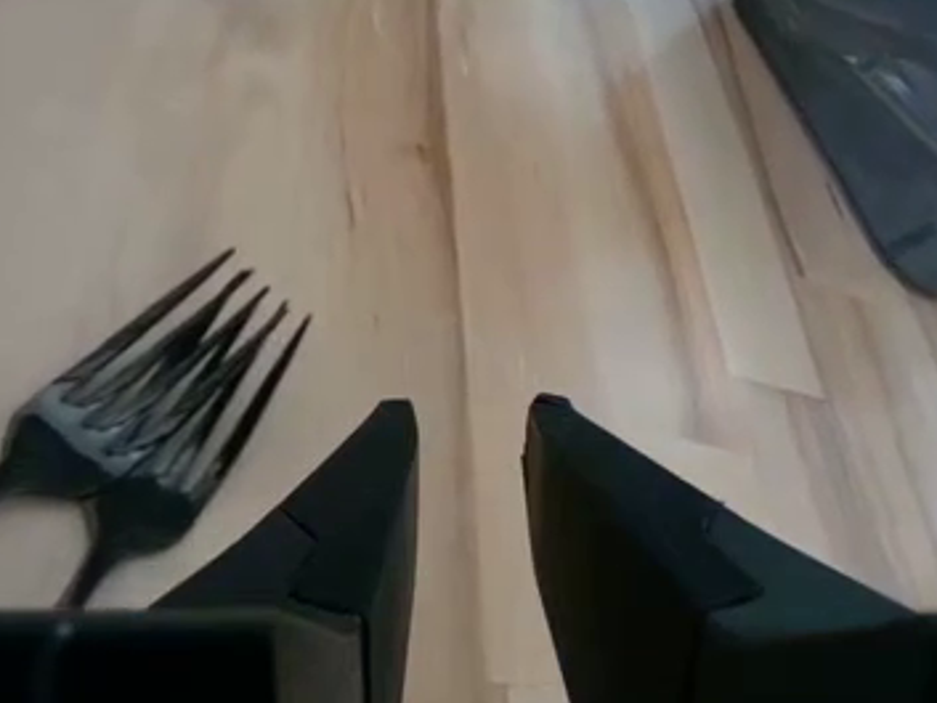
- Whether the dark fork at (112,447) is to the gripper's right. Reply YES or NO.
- NO.
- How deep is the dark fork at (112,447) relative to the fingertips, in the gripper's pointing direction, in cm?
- The dark fork at (112,447) is 4.1 cm ahead.
